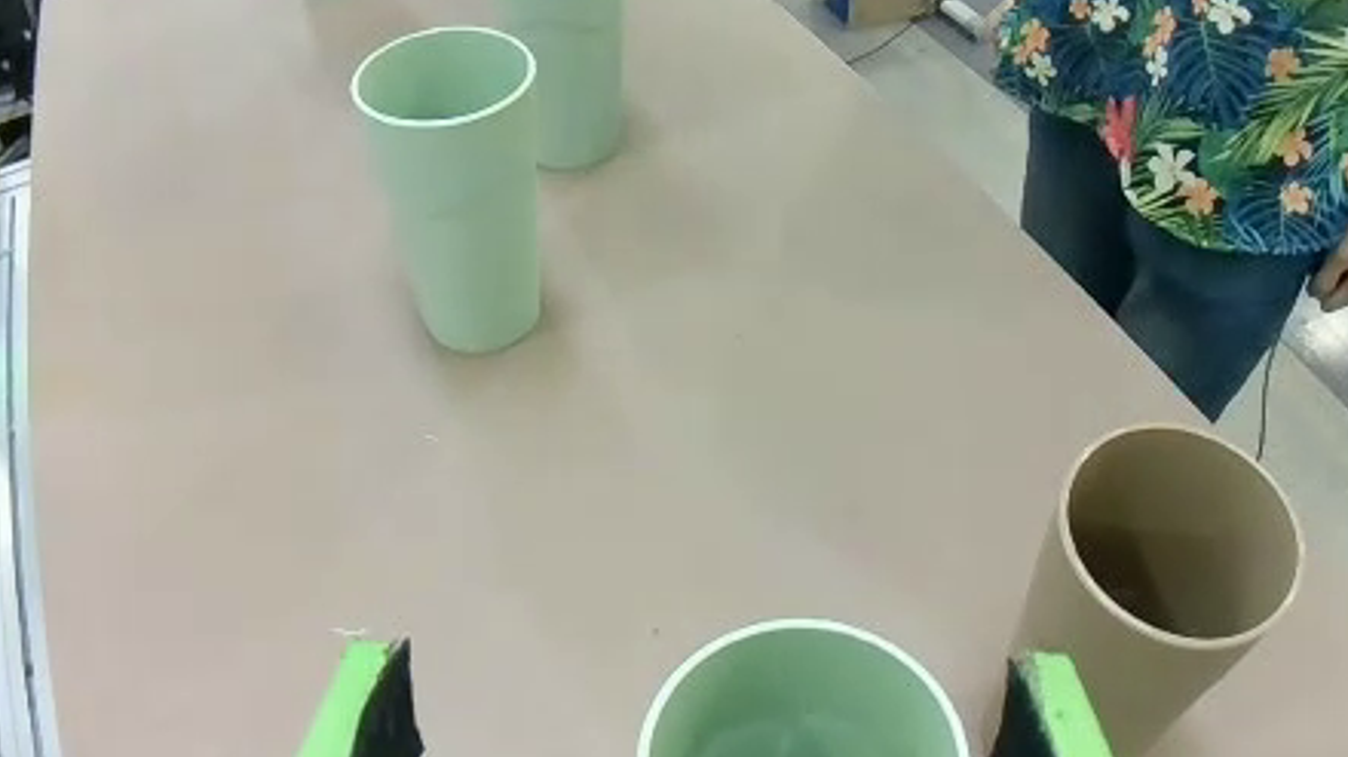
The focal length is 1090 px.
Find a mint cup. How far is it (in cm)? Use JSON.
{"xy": [556, 13], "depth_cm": 62.4}
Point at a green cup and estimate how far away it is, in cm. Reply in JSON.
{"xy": [482, 160], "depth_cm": 50.5}
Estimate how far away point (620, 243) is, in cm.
66.5
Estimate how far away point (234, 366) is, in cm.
60.3
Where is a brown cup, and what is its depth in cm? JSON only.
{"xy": [1168, 565], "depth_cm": 37.3}
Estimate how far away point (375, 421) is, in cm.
57.2
